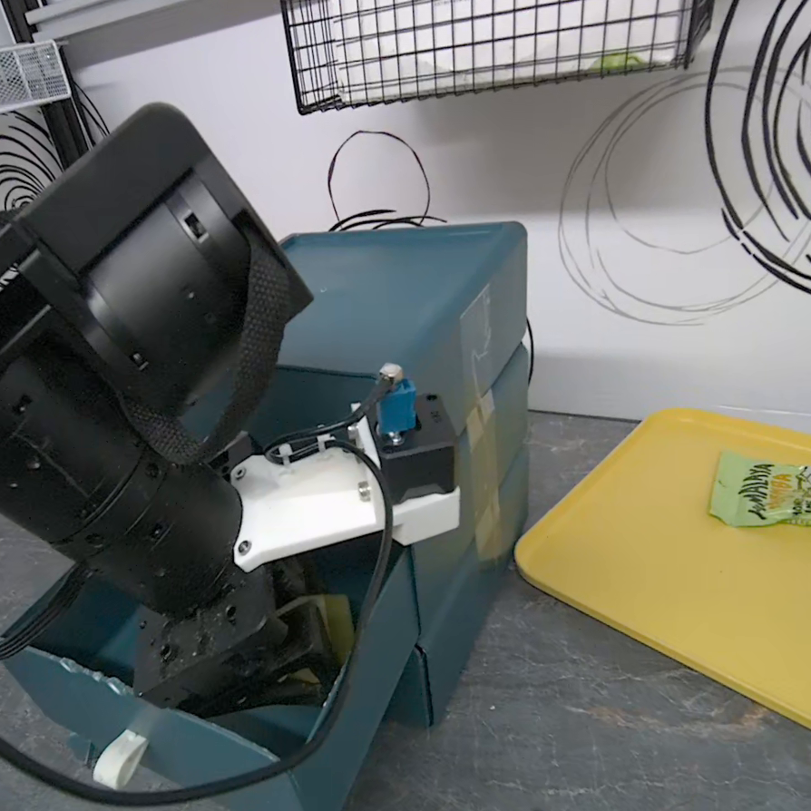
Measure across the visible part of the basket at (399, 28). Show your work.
Real size ≈ 26.9 cm
Opposite edges: (286, 34), (703, 34)
Size in the image = 703 − 286 = 417 px
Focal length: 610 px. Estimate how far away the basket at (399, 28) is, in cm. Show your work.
Distance = focal length × real size ÷ size in the image = 610 × 26.9 ÷ 417 = 39.4 cm
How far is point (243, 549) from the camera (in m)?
0.233
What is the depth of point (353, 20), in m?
0.409
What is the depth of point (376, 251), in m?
0.391
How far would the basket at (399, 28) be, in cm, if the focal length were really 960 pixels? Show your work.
Distance = focal length × real size ÷ size in the image = 960 × 26.9 ÷ 417 = 61.9 cm
